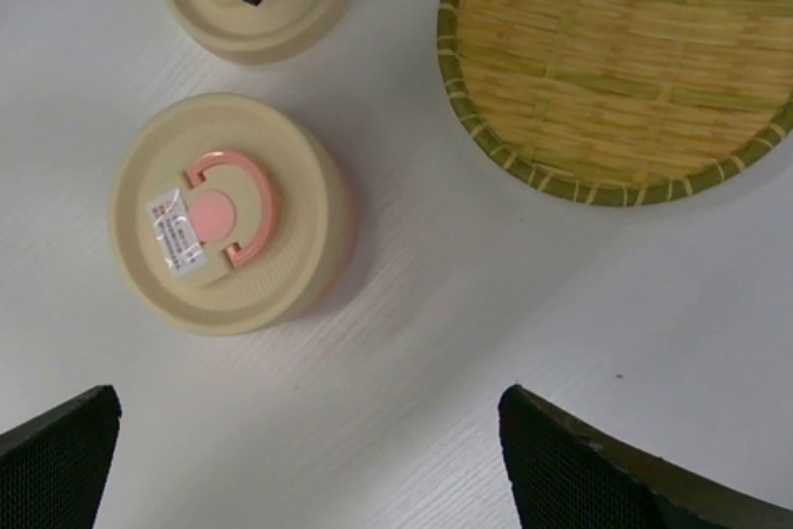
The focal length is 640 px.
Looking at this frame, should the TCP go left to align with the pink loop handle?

Yes

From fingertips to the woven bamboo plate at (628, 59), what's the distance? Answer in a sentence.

The gap from the gripper tips to the woven bamboo plate is around 26.7 cm.

